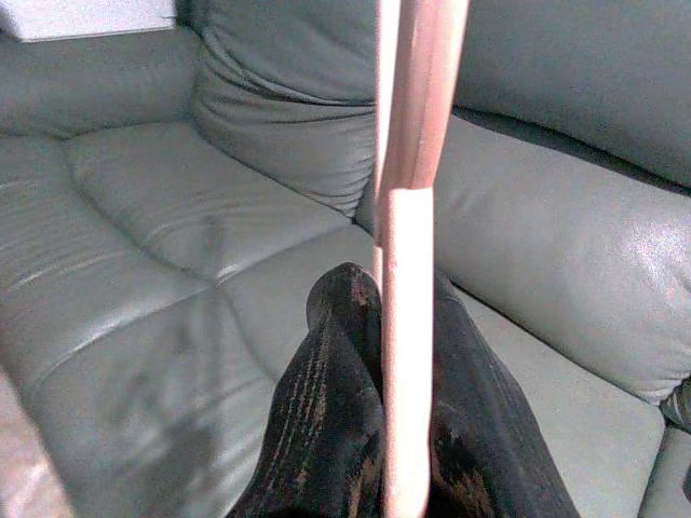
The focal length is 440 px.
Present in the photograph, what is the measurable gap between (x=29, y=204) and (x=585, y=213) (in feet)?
2.59

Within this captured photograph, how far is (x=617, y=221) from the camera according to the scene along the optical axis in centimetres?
52.9

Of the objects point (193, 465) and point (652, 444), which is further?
point (652, 444)

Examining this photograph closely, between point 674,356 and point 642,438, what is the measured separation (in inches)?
4.03

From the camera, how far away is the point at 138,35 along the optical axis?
91.6 cm

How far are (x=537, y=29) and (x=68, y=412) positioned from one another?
682 millimetres

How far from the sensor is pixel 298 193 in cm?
79.1

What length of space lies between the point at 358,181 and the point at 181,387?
1.480 ft

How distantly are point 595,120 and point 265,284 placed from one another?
472 millimetres

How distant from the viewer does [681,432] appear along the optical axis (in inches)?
19.75

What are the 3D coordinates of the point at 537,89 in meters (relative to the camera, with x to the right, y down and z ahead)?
(0.255, -0.219, 0.568)

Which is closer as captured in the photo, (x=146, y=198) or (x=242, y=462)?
(x=242, y=462)

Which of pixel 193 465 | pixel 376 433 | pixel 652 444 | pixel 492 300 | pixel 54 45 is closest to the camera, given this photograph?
pixel 376 433

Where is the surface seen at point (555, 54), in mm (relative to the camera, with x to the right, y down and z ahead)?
(263, -250, 534)

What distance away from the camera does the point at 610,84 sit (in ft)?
1.66

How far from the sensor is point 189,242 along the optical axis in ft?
2.10

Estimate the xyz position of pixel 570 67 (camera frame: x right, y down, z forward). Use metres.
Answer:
(0.278, -0.231, 0.528)

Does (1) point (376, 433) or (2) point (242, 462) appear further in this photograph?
(2) point (242, 462)

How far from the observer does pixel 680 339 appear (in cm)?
49.8

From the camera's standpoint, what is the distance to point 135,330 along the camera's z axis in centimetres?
49.3

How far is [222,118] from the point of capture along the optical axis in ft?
2.78

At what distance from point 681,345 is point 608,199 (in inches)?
7.45

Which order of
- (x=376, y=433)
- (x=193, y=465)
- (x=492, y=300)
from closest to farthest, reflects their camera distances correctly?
(x=376, y=433) < (x=193, y=465) < (x=492, y=300)
